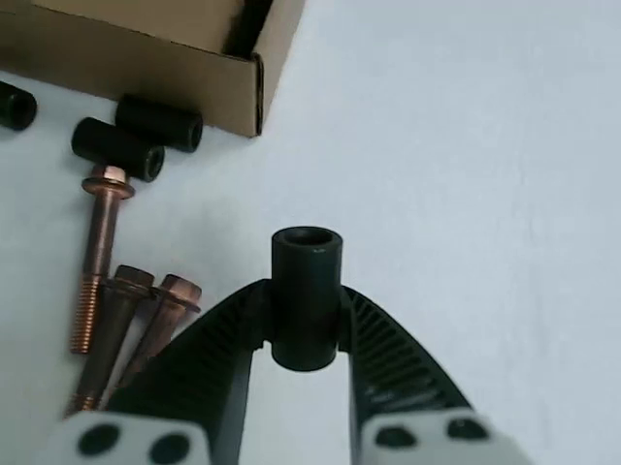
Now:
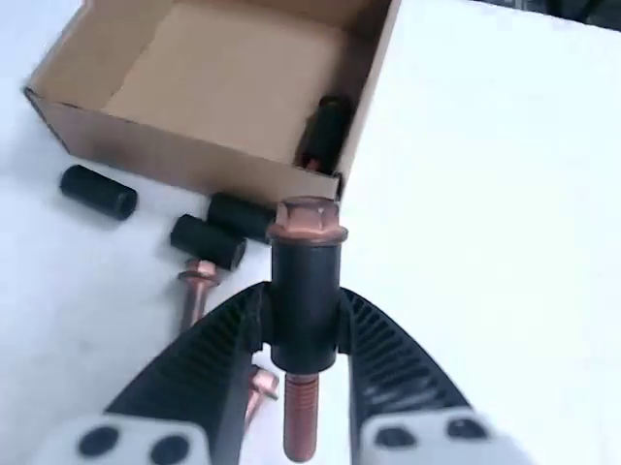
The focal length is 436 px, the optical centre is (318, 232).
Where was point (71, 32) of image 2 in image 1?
out of view
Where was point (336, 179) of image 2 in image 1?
[254, 63]
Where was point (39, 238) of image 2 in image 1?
out of view
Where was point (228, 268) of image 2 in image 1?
[143, 178]
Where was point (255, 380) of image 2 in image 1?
[172, 290]
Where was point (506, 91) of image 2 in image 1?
out of view
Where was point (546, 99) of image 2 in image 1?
out of view
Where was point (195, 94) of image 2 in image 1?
out of view
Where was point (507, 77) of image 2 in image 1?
out of view
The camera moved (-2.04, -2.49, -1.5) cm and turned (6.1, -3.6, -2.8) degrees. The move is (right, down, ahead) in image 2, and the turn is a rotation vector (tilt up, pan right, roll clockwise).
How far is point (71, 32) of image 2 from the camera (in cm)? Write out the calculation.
Same point in image 1: out of view, so can't triangulate
Estimated depth ≈ 23.9 cm
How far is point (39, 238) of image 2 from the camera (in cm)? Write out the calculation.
Same point in image 1: out of view, so can't triangulate
Estimated depth ≈ 22.1 cm
